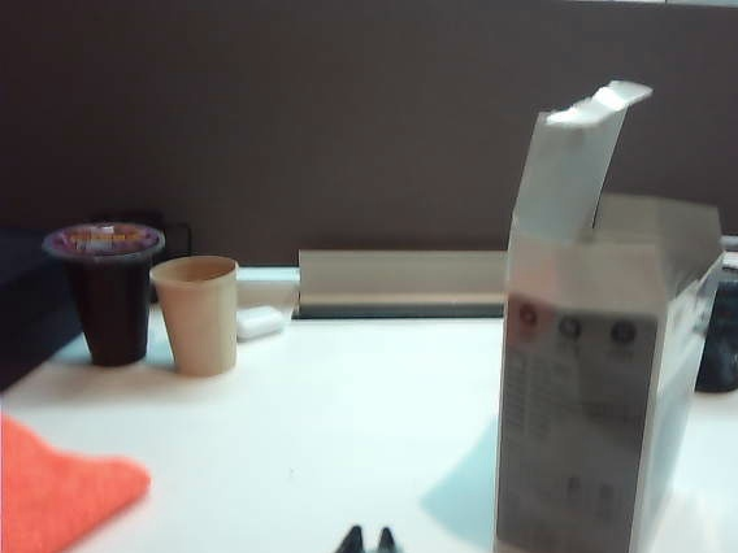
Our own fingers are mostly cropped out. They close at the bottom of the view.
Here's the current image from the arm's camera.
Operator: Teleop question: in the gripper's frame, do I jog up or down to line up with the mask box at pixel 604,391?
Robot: Move down.
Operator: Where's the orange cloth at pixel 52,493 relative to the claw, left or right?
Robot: Left, judging by the image.
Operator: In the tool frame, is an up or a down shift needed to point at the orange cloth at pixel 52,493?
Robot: Go down.
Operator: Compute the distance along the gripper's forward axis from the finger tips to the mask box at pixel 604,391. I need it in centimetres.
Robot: 16.0 centimetres or so.
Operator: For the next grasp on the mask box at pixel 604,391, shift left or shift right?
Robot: Going by the photo, right.
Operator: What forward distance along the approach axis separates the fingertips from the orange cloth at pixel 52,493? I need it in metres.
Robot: Roughly 0.203 metres ahead of the tips.
